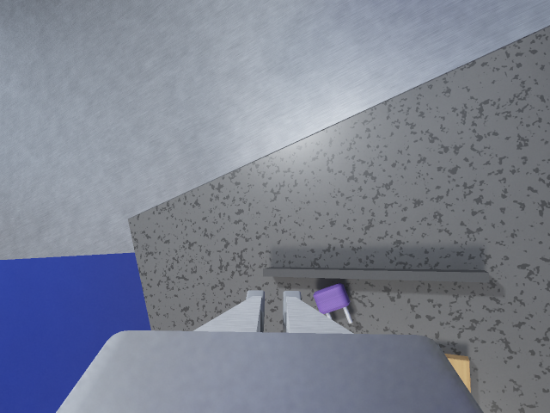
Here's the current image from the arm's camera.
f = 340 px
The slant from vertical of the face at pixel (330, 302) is 90 deg.
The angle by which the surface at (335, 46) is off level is 0 deg.
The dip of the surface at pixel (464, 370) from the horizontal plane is 1 deg.
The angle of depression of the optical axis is 66 deg.
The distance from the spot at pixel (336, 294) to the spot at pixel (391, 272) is 58 mm.
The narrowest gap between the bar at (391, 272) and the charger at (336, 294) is 6 mm.
